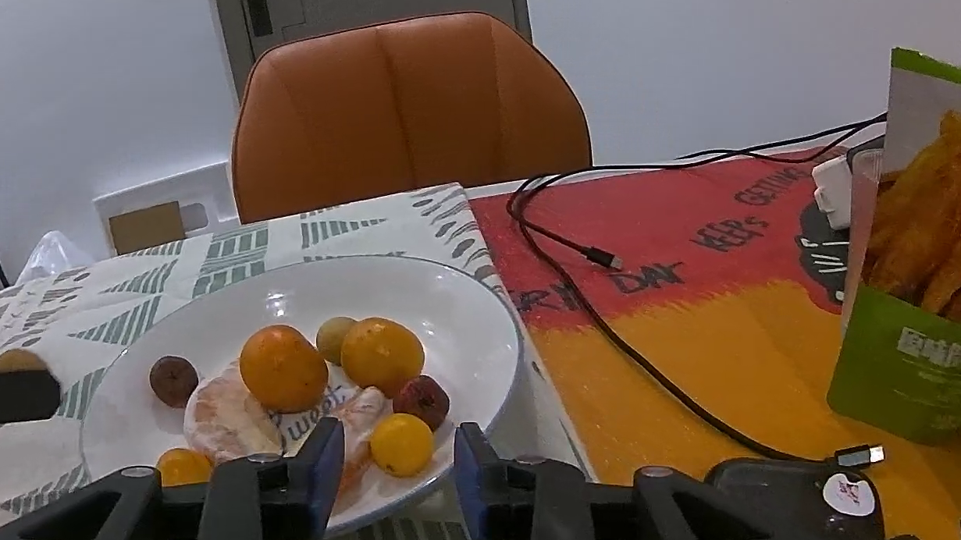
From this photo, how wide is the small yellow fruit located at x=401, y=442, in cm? Around 2.6 centimetres across.
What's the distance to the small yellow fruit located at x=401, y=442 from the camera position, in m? About 0.224 metres from the camera.
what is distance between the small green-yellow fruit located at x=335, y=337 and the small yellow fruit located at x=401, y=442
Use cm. I'd say 8.6 centimetres.
